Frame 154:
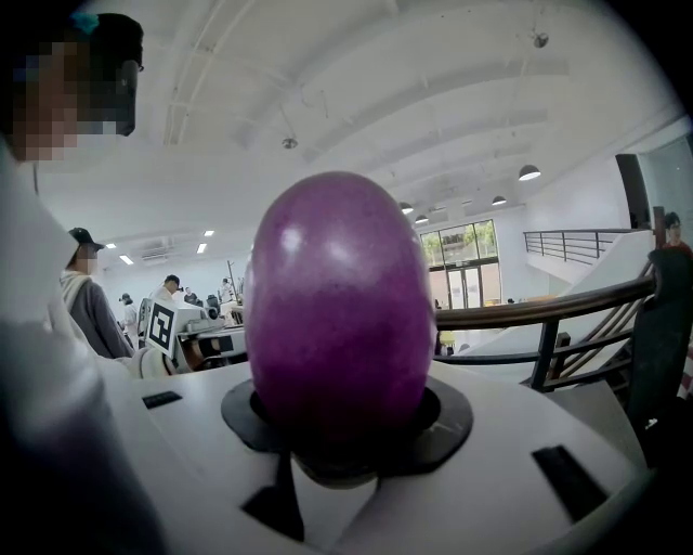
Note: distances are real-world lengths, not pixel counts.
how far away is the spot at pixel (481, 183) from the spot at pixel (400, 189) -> 3.21 meters
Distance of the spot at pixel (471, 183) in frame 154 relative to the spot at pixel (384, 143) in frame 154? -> 4.08 meters
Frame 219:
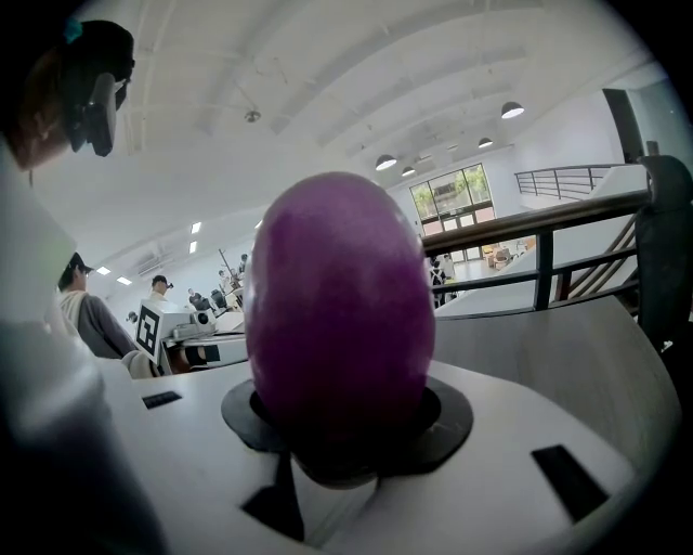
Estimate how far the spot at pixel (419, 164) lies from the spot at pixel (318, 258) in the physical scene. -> 7.64 meters
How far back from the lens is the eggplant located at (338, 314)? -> 0.05 meters
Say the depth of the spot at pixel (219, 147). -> 2.25 meters
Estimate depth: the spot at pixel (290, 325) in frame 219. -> 0.05 meters
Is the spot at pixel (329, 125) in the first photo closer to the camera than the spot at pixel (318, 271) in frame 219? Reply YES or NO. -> NO
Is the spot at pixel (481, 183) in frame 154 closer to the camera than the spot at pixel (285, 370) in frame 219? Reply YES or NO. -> NO
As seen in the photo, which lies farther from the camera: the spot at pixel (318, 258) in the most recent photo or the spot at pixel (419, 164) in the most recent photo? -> The spot at pixel (419, 164) in the most recent photo
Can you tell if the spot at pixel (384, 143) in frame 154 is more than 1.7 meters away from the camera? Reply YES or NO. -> YES
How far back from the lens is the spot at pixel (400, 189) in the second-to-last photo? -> 5.35 meters
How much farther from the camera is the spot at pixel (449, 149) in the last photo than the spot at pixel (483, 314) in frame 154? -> 4.24 meters
